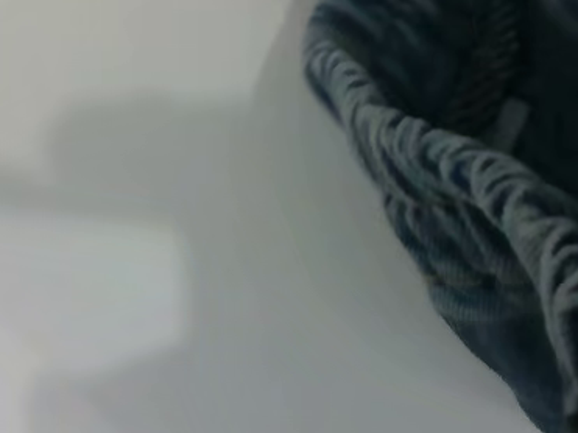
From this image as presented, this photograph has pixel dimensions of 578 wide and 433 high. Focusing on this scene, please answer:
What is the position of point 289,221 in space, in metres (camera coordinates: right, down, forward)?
(0.000, 0.001, 0.240)

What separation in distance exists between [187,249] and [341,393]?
2.08 inches

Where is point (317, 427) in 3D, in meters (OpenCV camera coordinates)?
(0.007, 0.053, 0.236)

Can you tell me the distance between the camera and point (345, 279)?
241 mm

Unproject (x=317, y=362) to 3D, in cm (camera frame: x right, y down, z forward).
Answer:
(0.7, 3.7, 23.7)

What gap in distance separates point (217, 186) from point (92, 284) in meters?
0.039

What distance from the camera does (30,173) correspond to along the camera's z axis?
0.232 meters

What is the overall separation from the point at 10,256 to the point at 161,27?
68mm

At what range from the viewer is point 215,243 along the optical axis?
23.7cm

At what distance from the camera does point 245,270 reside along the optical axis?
237 millimetres

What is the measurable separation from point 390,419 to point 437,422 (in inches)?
0.48

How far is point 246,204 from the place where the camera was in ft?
0.785

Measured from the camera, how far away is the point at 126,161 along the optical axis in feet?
0.773

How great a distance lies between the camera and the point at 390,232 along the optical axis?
24.4 cm

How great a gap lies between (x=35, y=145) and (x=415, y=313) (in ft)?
0.338

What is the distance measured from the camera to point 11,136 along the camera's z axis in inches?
9.13

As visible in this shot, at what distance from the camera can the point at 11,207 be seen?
0.230 meters

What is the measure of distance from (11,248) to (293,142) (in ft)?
0.243
